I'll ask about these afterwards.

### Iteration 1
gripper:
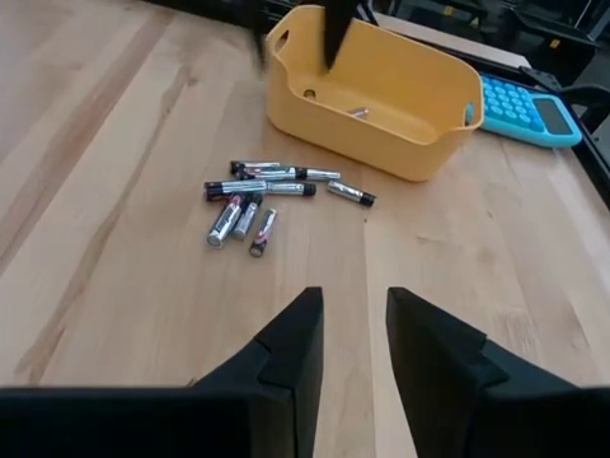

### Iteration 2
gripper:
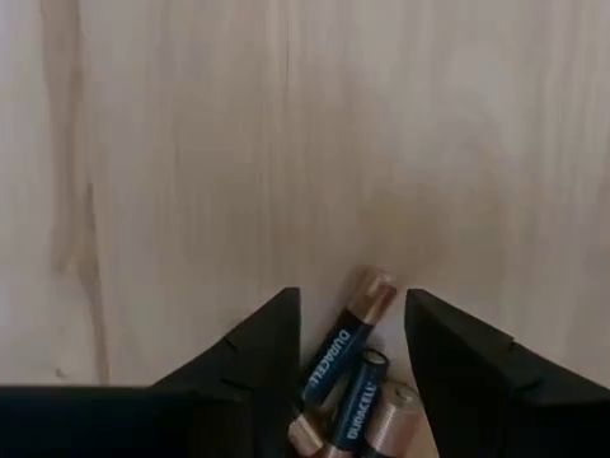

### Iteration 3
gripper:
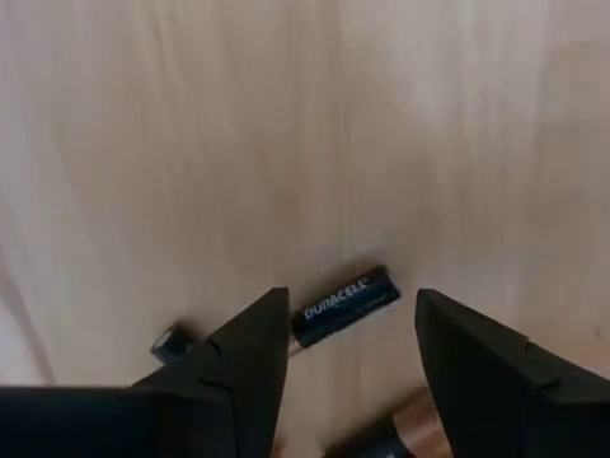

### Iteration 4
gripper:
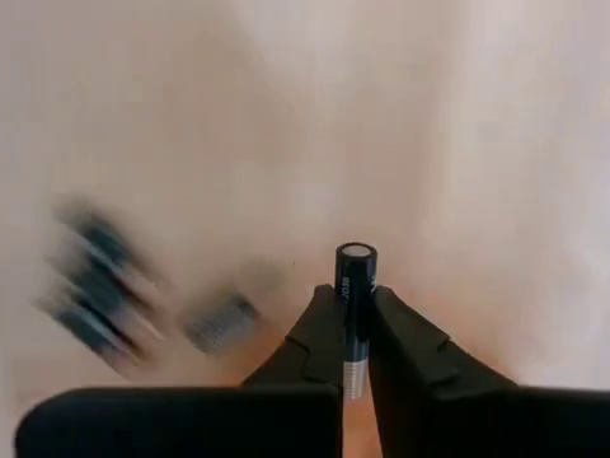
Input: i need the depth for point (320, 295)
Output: 9.9cm.
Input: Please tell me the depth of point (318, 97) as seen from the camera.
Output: 16.2cm.
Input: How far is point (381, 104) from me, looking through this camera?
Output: 16.9cm.
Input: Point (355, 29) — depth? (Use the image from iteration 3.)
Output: 8.9cm.
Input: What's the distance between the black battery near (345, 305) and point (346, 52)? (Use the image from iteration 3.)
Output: 6.2cm.
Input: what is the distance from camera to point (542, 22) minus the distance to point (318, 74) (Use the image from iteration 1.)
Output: 163.0cm.
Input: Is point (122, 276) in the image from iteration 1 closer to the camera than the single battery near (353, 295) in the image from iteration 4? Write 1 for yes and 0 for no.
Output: 0
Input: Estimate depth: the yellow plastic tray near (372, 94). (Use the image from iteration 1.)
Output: 48.9cm.
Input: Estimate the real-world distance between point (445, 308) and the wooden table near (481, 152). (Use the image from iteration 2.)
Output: 4.5cm.
